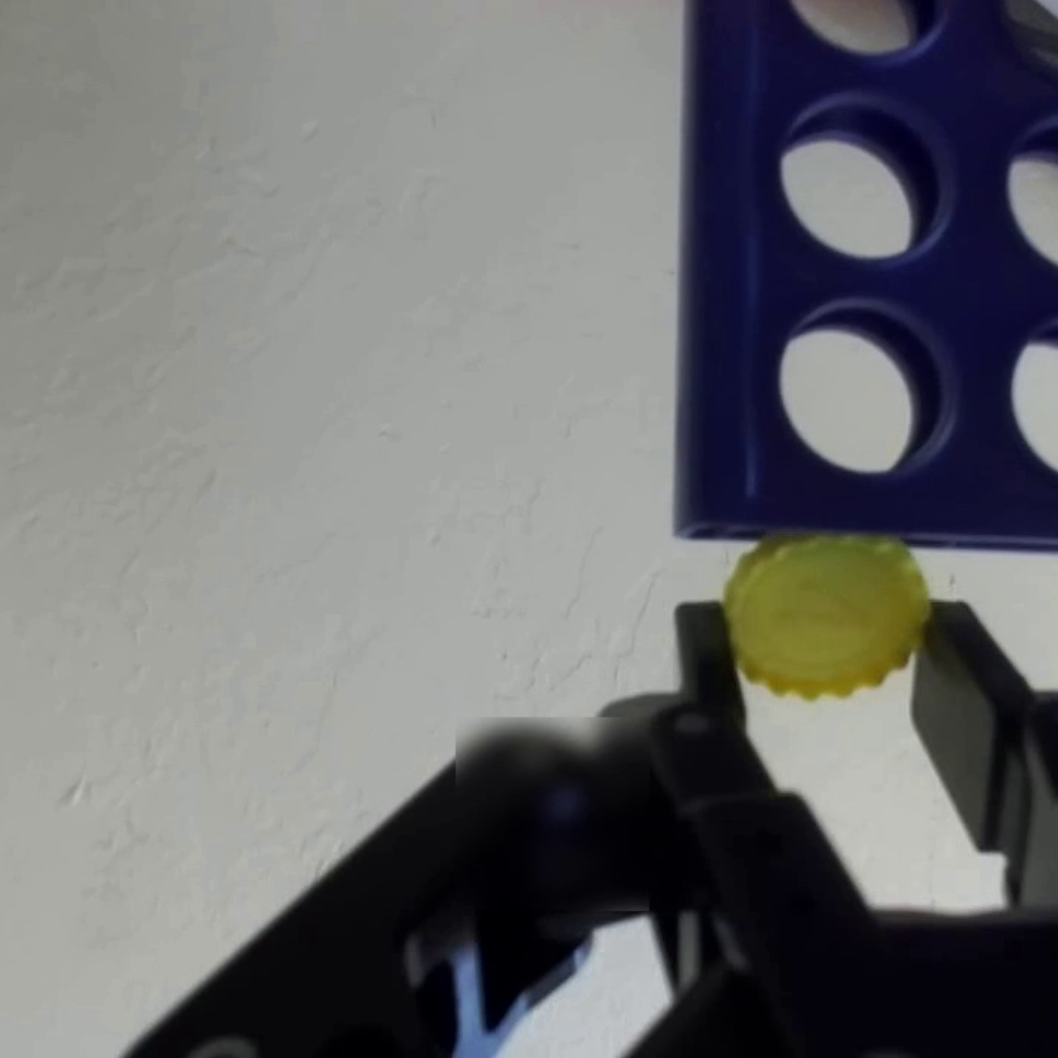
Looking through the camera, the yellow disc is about 16.0 centimeters away.
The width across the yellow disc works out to 3.0 centimeters.
